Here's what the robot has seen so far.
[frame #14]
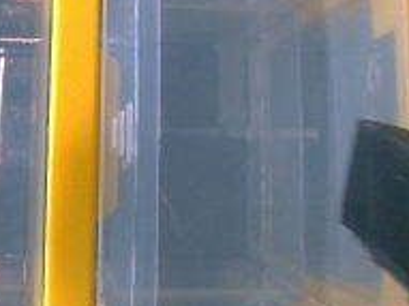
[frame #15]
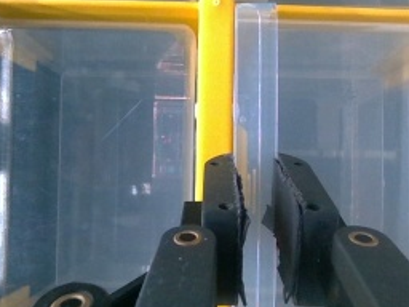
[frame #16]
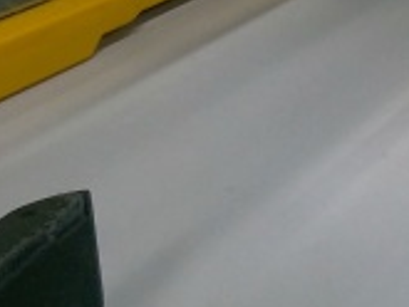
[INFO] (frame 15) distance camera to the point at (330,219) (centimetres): 7.3
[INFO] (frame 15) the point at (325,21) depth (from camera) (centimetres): 10.2
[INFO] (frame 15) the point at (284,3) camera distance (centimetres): 11.0
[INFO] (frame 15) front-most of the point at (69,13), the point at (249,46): point at (249,46)
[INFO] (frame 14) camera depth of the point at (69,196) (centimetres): 10.9
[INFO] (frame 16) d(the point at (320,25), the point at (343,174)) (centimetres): 10.2
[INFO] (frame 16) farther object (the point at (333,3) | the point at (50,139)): point at (333,3)
